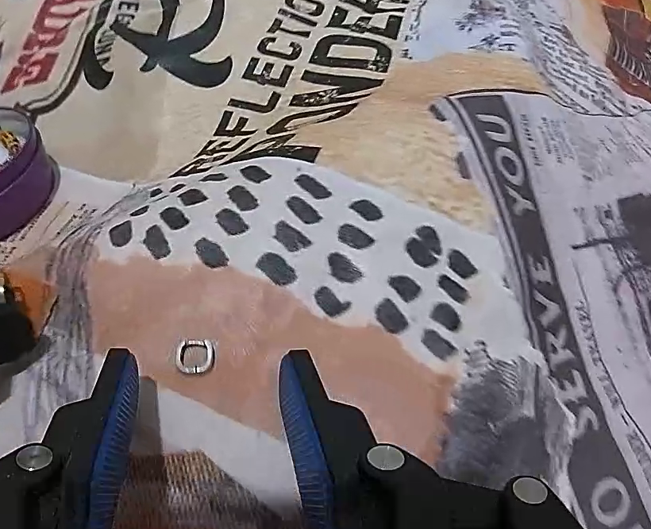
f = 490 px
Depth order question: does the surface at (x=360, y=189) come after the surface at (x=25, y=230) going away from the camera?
no
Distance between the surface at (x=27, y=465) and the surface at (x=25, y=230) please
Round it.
0.16 m
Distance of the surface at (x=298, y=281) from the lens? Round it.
0.15 m
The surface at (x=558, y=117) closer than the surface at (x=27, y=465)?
no
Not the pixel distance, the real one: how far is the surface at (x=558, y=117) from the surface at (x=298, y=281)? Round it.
0.15 m
